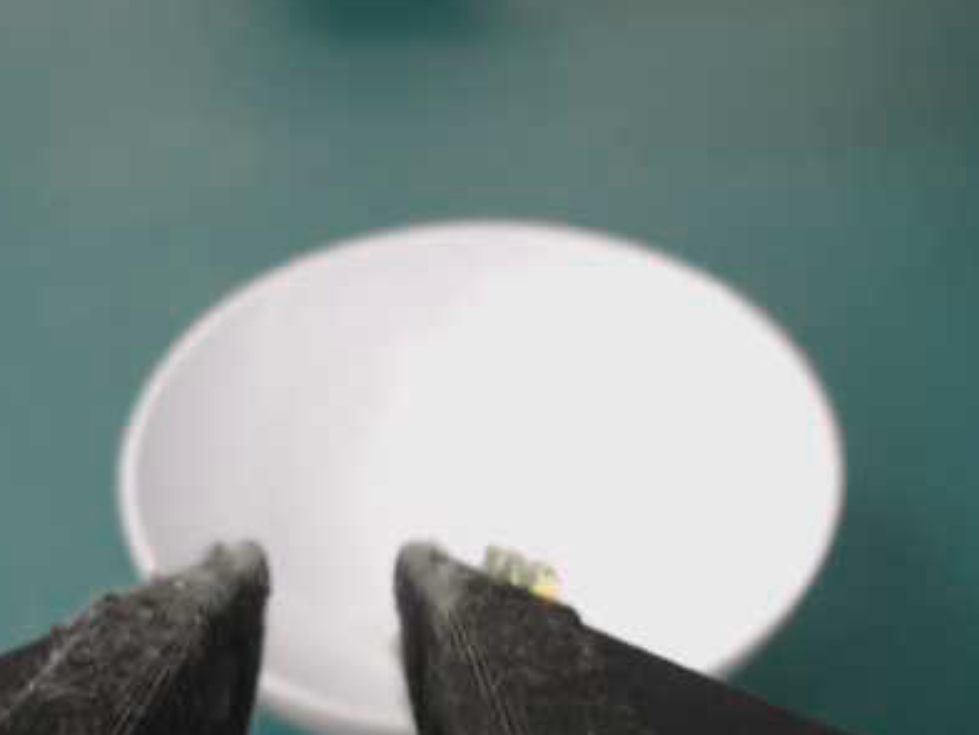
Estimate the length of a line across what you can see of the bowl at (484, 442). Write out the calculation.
Actual size ≈ 15.0 cm
Edges: (138, 568), (818, 381)
Apparent size = √((818 - 138)² + (568 - 381)²) = 705 px
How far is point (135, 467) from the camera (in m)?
0.35
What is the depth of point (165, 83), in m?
0.57
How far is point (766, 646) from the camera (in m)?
0.39
